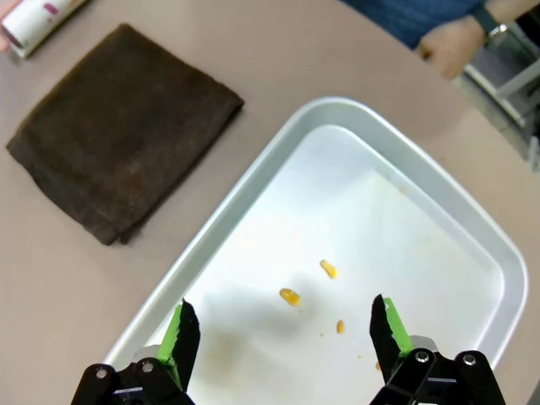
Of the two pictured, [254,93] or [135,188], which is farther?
[254,93]

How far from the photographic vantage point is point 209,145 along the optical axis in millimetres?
262

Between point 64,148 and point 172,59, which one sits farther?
point 172,59

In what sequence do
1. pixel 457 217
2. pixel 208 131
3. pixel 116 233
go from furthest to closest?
1. pixel 457 217
2. pixel 208 131
3. pixel 116 233

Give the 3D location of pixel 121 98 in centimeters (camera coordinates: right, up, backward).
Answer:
(-12.8, 9.0, -24.9)

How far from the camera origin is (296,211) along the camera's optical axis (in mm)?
259

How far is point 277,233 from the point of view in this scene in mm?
253

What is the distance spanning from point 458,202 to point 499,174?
0.319 feet

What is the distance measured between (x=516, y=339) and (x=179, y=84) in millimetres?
438

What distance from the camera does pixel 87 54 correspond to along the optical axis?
0.25 meters

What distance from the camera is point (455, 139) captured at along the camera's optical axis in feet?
0.98

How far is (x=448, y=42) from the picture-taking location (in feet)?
1.24

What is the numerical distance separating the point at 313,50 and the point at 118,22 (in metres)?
0.21

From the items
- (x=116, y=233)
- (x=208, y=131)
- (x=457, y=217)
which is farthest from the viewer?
(x=457, y=217)

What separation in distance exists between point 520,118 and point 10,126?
1.85 metres

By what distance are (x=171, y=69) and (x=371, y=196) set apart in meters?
0.21

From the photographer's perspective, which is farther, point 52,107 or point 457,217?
point 457,217

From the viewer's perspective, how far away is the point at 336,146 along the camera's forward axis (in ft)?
0.90

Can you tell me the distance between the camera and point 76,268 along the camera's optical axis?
22.9cm

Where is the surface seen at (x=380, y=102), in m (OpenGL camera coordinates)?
(0.108, 0.099, -0.294)

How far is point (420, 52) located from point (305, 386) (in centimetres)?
47.3

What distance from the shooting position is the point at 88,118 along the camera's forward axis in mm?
242

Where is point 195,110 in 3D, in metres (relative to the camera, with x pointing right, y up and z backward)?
(-0.061, 0.076, -0.253)
